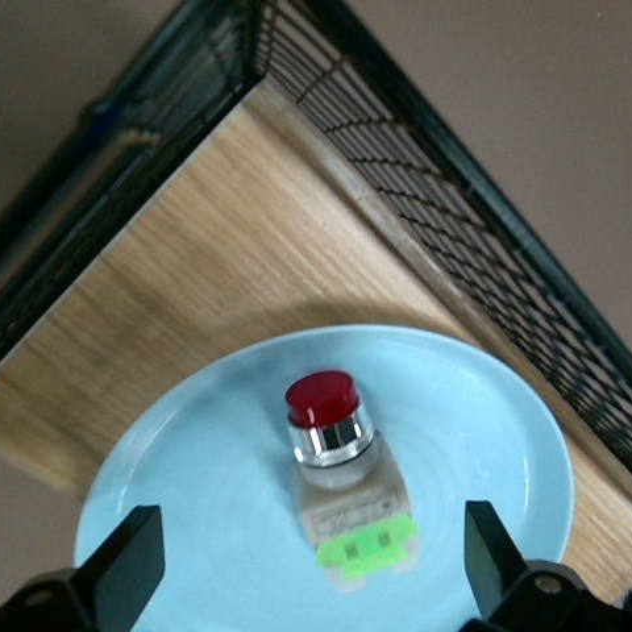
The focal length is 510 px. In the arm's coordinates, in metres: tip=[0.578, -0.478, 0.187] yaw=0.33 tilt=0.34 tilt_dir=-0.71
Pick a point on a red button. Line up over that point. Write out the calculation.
Red button: pixel (339, 482)
Where the gripper would land: (316, 512)
Offset right in the image ~ 0.008 m
Offset up in the image ~ 0.009 m
Image right, in the arm's axes = (cos(yaw), sin(yaw)) = (cos(0.33), sin(0.33)) = (0.946, 0.324)
Image up, in the arm's axes = (-sin(yaw), cos(yaw)) = (-0.324, 0.946)
Move = offset right * image right + offset up * image up = 0.008 * (0.946, 0.324) + 0.009 * (-0.324, 0.946) = (0.005, 0.011) m
New position = tip + move = (0.578, -0.478) + (0.005, 0.011) = (0.583, -0.467) m
Distance to move = sqrt(0.005**2 + 0.011**2) = 0.012 m
Lined up already (within 0.02 m)? 0.012 < 0.02, so yes
